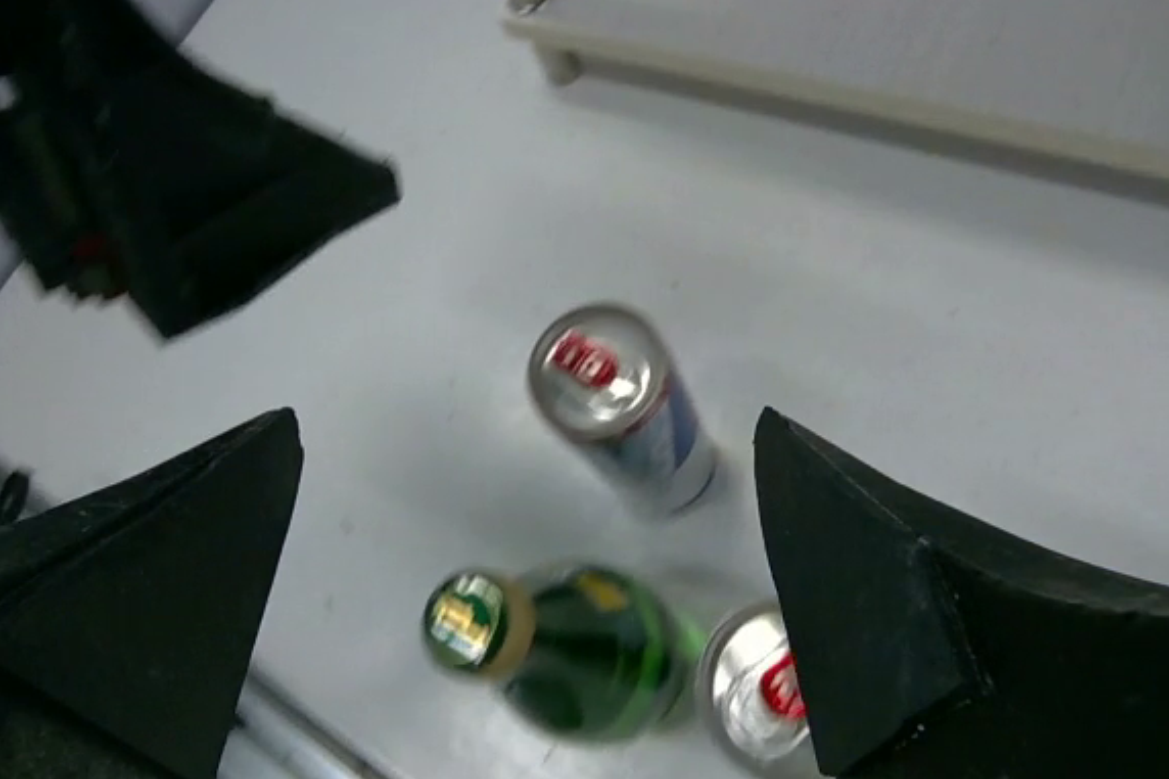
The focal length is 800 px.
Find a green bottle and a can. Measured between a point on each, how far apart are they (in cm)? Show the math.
Green bottle: at (579, 645), depth ≈ 24.6 cm
Can: at (605, 383), depth ≈ 28.2 cm
Gap across the image ≈ 7.9 cm
Depth gap = 28.2 - 24.6 = 3.6 cm
Distance = √(gap across the image² + depth gap²) = √(7.9² + 3.6²) = 8.7 cm
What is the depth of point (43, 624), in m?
0.076
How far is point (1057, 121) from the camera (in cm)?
33.9
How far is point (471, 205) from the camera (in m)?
0.505
